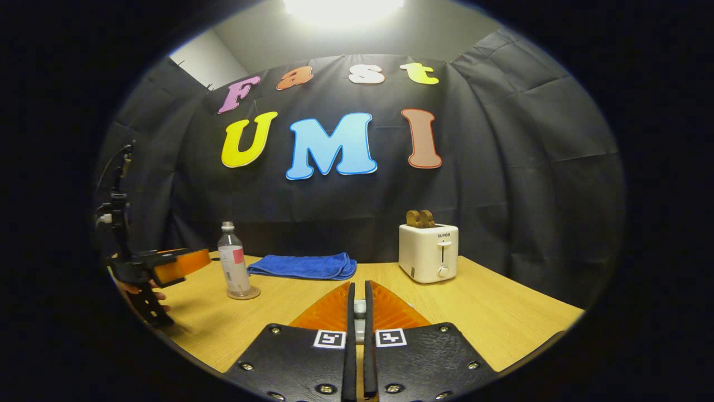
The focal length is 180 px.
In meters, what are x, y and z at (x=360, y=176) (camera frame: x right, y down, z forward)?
(0.010, -0.117, 0.634)

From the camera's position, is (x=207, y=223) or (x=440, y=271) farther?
(x=207, y=223)

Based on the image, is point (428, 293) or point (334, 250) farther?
point (334, 250)

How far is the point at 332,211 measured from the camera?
24.95 inches

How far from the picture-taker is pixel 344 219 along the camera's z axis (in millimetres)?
633

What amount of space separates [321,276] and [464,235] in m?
0.566

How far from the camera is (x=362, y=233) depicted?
63.4 centimetres

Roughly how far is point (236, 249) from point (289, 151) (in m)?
0.491

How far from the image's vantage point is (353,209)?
0.632 m

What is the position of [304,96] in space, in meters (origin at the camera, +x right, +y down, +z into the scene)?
(-0.252, -0.591, 0.676)

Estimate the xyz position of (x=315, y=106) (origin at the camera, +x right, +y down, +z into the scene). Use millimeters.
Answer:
(-188, -500, 668)

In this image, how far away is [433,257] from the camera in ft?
1.276

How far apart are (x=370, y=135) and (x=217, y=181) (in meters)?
0.712

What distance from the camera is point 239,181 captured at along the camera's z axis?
2.093 feet

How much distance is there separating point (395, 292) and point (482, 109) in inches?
36.61

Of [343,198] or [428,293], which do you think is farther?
[343,198]

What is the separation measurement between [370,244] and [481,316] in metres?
0.476

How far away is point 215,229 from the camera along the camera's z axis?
59.9cm

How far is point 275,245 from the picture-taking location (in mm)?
646

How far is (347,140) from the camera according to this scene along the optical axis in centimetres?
64.2

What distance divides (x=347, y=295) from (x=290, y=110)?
84.8cm
